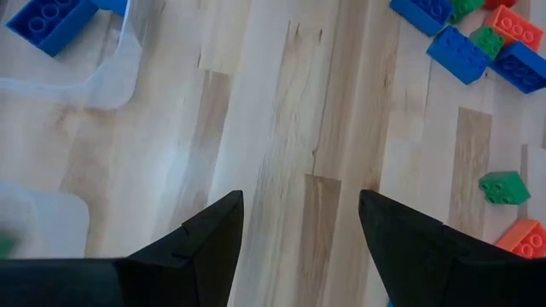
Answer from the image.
If crop_x is updated from the orange block @ [510, 26]'s center x to the blue brick @ [49, 21]'s center x, does the crop move toward the left or right? Answer in JSON. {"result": "left"}
Scanning upward from the bottom edge of the image, which of the long green studded brick @ [503, 188] or the orange block @ [510, 26] do you hit first? Answer in JSON. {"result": "the long green studded brick"}
To stack the long green studded brick @ [503, 188] on top of the blue brick @ [49, 21], which way across the picture must the long green studded brick @ [503, 188] be moved, left or right? Answer in JSON. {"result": "left"}
Moving the blue block @ [454, 50] away from the photo's centre by pushing: which side is the pusher on, left or right? Answer in JSON. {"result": "left"}
